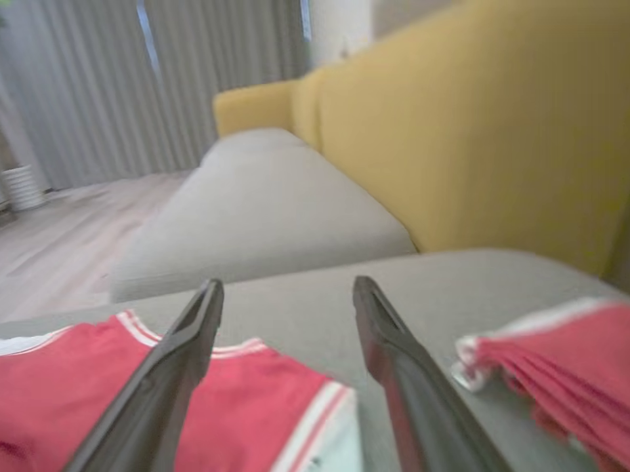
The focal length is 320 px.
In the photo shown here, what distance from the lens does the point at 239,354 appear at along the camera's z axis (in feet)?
0.809

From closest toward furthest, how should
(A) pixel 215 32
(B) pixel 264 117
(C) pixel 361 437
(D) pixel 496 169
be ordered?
(C) pixel 361 437 < (D) pixel 496 169 < (B) pixel 264 117 < (A) pixel 215 32

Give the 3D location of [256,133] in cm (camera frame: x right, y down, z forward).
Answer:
(-39.1, -67.7, 217.3)

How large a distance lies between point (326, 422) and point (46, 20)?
4.138 metres

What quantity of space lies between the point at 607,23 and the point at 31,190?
3.581 meters

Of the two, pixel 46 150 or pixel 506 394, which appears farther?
pixel 46 150

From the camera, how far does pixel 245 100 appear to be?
254.0cm

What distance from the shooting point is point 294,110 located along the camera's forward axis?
2.320 metres

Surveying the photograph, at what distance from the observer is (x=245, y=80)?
3.257m

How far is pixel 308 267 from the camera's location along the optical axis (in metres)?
0.537

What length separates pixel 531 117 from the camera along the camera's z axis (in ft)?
1.480

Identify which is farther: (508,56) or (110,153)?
(110,153)

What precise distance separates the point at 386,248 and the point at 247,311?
1.044ft

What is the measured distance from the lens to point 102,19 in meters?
2.859

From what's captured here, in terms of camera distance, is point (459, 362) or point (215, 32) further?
point (215, 32)

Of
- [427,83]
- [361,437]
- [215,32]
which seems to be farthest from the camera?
[215,32]

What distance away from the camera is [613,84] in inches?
17.86

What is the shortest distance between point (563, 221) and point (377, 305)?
554mm

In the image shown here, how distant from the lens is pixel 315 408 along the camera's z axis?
0.191 metres

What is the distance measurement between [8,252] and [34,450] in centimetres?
223.1

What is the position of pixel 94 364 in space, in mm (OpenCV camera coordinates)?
(-179, 104, 239)

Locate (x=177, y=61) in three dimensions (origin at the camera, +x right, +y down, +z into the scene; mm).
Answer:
(-1314, -1666, 3092)

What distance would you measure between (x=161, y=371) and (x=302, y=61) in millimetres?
3658
